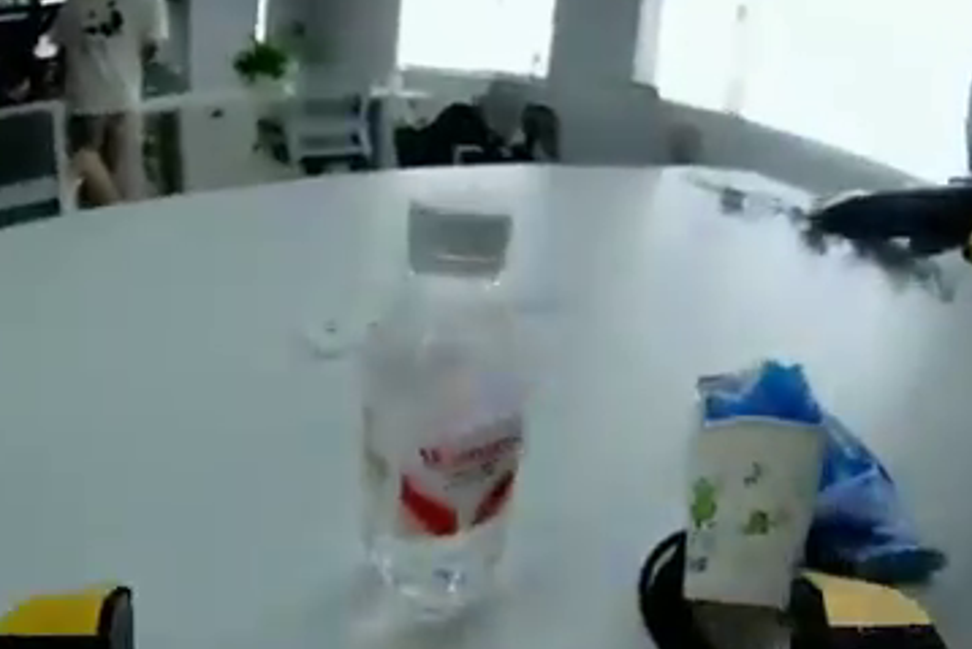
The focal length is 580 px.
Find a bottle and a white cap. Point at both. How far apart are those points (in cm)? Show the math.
Bottle: pixel (446, 395), depth: about 17.9 cm
White cap: pixel (446, 240), depth: about 16.7 cm
Difference across the image: about 4.6 cm
Depth difference = 17.9 - 16.7 = 1.2 cm
Straight-line distance = sqrt(difference across the image^2 + depth difference^2) = sqrt(4.6^2 + 1.2^2) = 4.8 cm
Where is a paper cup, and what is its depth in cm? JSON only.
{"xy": [753, 465], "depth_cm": 22.1}
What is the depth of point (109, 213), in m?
0.770
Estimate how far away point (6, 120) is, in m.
1.516
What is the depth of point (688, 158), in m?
2.474
